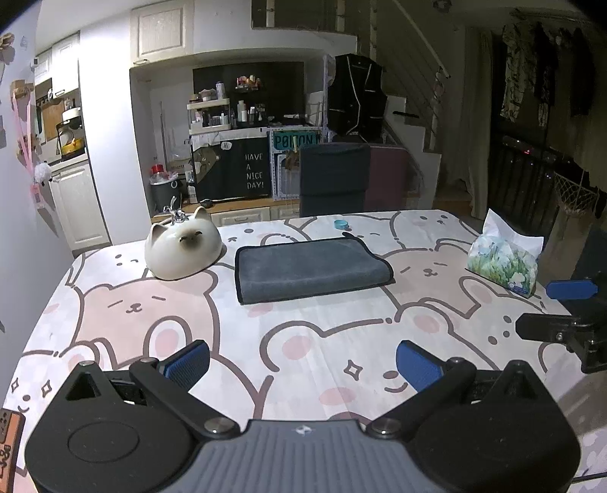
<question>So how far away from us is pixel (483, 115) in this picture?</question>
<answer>about 7.2 feet</answer>
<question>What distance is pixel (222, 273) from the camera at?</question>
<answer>about 1.9 feet</answer>
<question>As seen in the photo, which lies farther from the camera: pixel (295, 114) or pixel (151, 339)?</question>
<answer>pixel (295, 114)</answer>
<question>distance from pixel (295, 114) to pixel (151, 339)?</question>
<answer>about 7.6 feet</answer>
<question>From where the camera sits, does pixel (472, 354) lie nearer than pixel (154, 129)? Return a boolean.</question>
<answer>true</answer>
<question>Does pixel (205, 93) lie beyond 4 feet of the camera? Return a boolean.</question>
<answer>true</answer>
